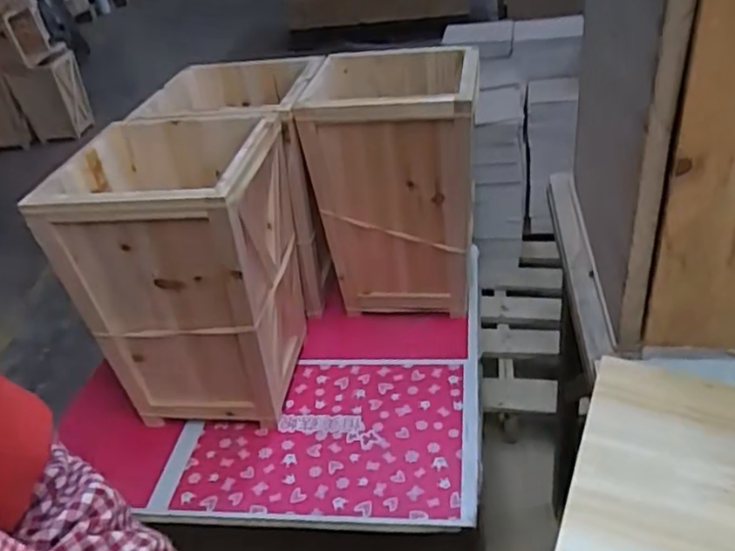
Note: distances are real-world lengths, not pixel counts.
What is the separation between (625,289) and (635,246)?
0.05m

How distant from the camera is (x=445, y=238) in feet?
3.24

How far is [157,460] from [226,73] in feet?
2.08

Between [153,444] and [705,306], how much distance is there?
0.73 metres

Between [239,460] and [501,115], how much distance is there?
3.104ft

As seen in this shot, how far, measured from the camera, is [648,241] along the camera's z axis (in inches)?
20.98

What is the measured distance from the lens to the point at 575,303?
679 mm

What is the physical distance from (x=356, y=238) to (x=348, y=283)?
10.5cm

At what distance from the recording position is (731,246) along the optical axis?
0.51 metres

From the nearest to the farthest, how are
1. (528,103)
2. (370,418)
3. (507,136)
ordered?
1. (370,418)
2. (507,136)
3. (528,103)

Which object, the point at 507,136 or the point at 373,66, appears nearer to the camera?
the point at 373,66

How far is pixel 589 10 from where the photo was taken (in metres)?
0.72

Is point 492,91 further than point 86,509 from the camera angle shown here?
Yes

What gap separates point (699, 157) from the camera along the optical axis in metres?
0.47

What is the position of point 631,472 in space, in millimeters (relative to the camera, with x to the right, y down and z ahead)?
(183, 136, 452)

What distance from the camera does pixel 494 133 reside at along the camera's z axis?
1.47m

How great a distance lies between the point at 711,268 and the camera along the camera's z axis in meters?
0.53

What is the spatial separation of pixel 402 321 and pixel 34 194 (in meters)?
0.58

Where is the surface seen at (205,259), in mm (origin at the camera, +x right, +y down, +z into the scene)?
(-187, -19, 757)

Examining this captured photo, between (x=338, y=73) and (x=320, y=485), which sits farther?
(x=338, y=73)

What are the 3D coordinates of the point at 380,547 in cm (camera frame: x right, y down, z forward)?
(2.1, 43.1, 104.4)

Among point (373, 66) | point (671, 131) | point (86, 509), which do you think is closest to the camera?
point (86, 509)

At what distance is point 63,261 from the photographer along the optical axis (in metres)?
0.78
